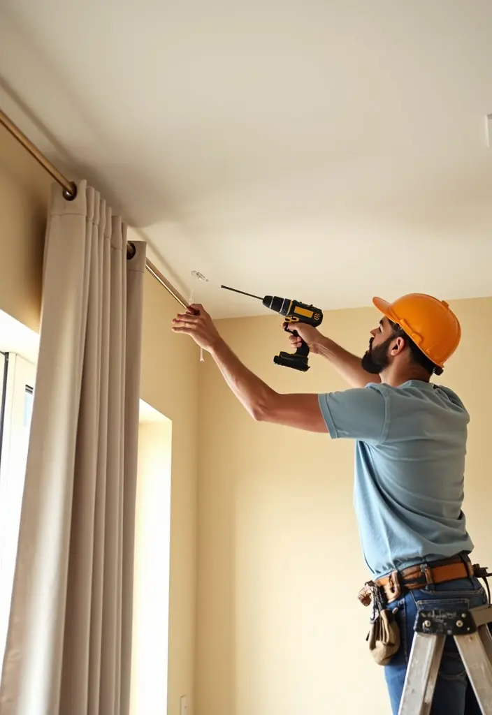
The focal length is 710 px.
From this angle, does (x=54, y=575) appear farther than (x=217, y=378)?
No

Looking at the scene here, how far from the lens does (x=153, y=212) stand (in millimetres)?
2469

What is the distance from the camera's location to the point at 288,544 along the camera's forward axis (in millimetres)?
3098

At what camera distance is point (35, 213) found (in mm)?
2078

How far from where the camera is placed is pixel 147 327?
9.22 ft

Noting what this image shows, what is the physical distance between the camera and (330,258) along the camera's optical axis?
2.82 meters

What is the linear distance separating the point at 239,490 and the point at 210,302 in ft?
2.87

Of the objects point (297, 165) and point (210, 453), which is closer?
point (297, 165)

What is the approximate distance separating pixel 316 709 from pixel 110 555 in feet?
4.58

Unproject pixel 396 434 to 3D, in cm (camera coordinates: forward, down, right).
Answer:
(175, 19, 37)

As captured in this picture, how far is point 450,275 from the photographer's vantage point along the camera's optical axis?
300 cm

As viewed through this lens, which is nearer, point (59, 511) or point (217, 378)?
point (59, 511)

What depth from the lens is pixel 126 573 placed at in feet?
7.00

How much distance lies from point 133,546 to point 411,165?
147 centimetres

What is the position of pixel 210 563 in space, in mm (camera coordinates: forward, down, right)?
(3156, 917, -160)

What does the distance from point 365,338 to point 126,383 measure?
1356mm

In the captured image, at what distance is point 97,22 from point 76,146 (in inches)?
20.3

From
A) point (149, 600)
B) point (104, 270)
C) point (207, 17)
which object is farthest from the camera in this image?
point (149, 600)

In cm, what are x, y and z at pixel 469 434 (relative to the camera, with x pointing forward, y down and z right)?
(309, 34, 98)

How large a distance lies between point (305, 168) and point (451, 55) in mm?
581

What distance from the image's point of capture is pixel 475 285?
10.2 ft

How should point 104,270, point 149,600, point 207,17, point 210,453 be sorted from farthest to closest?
point 210,453 > point 149,600 > point 104,270 > point 207,17

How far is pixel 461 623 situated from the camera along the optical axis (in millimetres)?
1569
